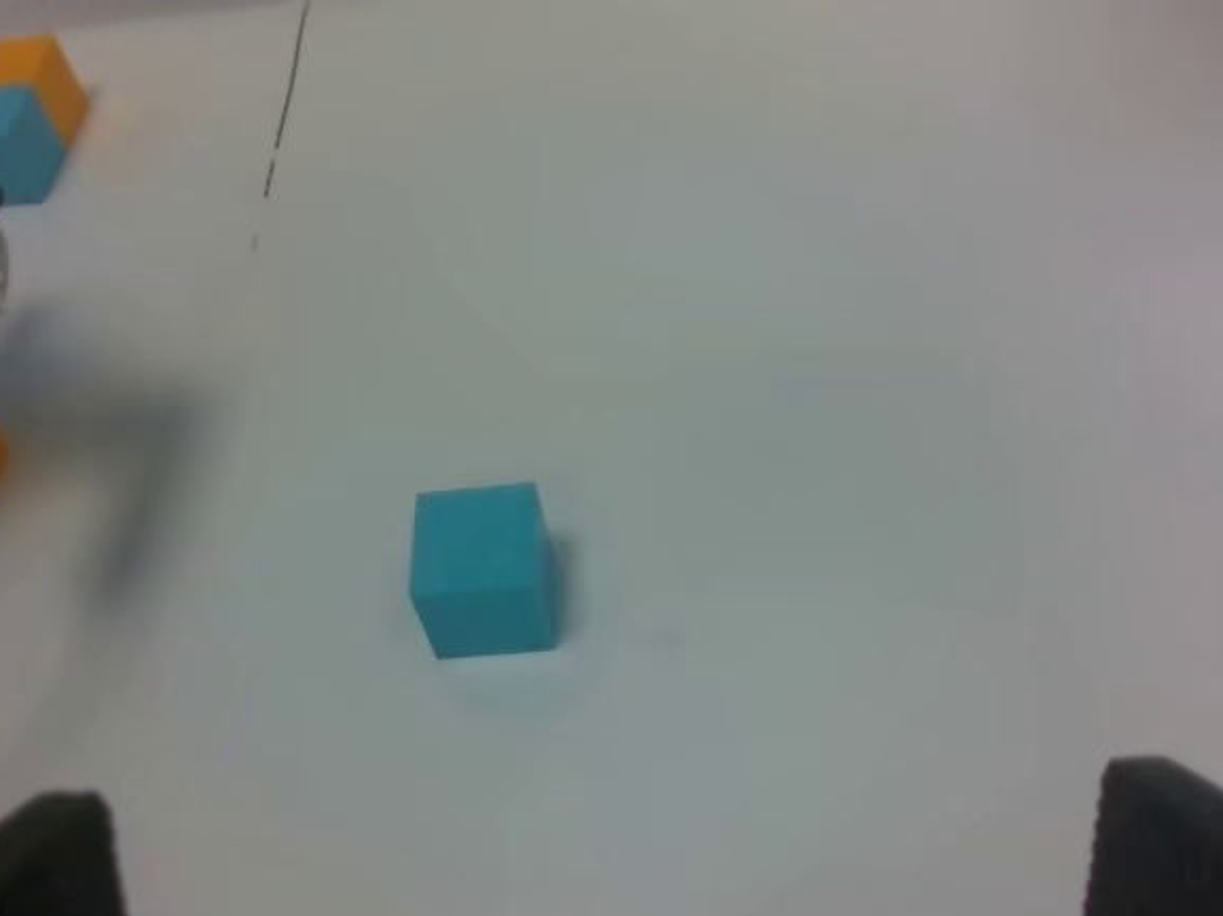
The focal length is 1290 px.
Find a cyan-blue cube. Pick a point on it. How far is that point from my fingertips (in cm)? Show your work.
Where the fingertips would meet: pixel (581, 830), depth: about 12.0 cm
Cyan-blue cube: pixel (481, 570), depth: about 39.1 cm
Forward = object depth - fingertip depth = 39.1 - 12.0 = 27.1 cm
Right of the fingertips: about -2.5 cm
Down from the fingertips: about -1.1 cm
Distance = sqrt(forward^2 + right^2 + down^2) = sqrt(27.1^2 + (-2.5)^2 + (-1.1)^2) = 27.2 cm
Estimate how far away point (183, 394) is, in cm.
50.4
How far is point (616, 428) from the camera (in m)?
0.471
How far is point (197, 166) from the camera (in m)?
0.599
